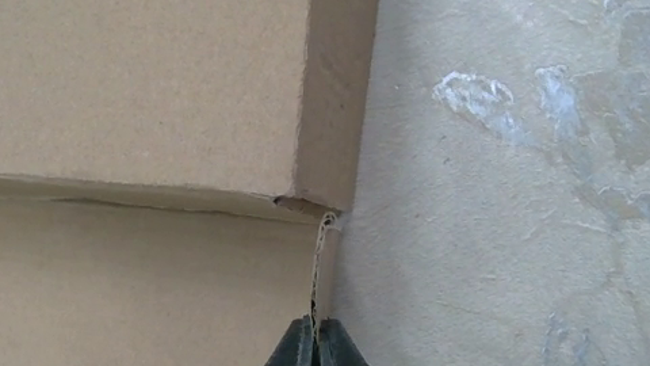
Robot, how far forward along the gripper's axis is the box @ x=49, y=57 from your fingertips?
a) 1.8 cm
b) 3.1 cm
c) 1.0 cm
d) 0.5 cm
b
Determine the left-right offset of the box @ x=49, y=57 from the fingertips.
a) left 5.9 cm
b) right 5.9 cm
a
